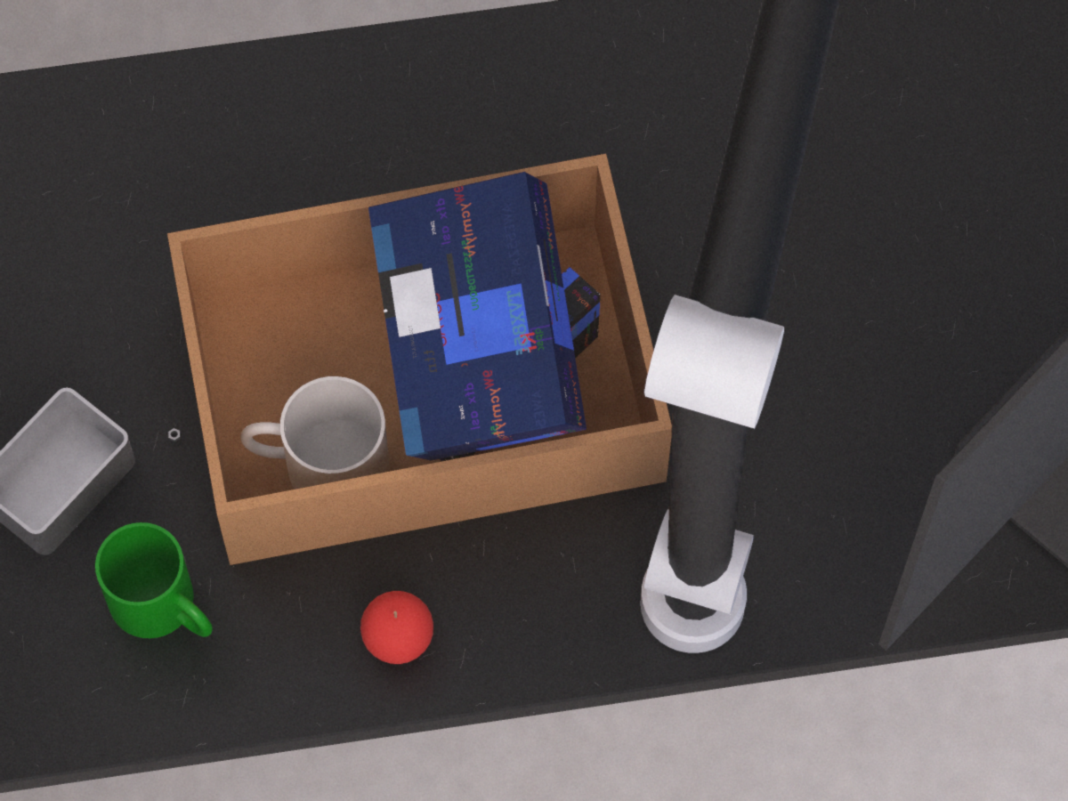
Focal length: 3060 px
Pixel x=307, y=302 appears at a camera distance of 2.7 m.
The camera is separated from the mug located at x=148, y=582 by 2.6 m.
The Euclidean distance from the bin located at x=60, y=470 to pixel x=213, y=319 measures 0.2 m.
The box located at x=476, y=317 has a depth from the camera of 2.5 m.
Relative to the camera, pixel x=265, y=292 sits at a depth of 2.7 m.
